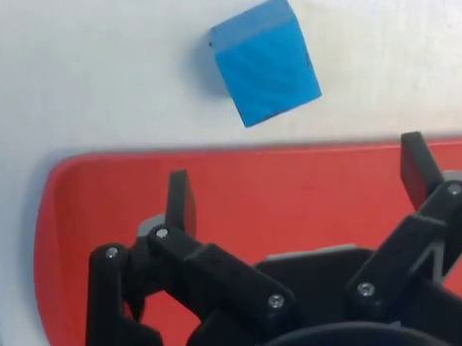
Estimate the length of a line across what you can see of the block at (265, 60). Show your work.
True size ≈ 4.9 cm
Endpoints: (223, 79), (305, 44)
Apparent size = √((305 − 223)² + (79 − 44)²) = 89 px
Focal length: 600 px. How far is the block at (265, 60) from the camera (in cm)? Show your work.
Distance from the camera = focal length × true size / apparent size = 600 × 4.9 / 89 = 33.0 cm
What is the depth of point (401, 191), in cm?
44.7
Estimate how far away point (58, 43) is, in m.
0.377
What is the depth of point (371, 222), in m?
0.463
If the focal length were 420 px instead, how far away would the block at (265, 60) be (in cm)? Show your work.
Distance from the camera = focal length × true size / apparent size = 420 × 4.9 / 89 = 23.1 cm
